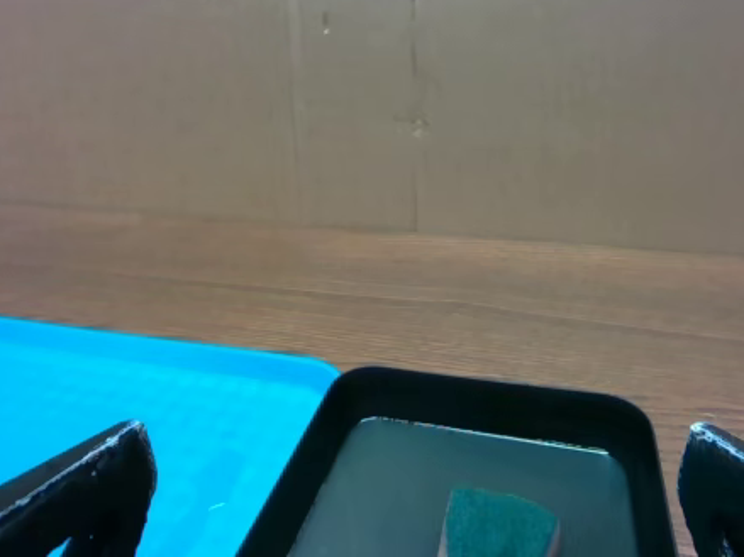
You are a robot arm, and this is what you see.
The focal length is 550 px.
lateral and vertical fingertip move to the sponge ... right: 39mm / down: 152mm
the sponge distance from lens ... 255mm
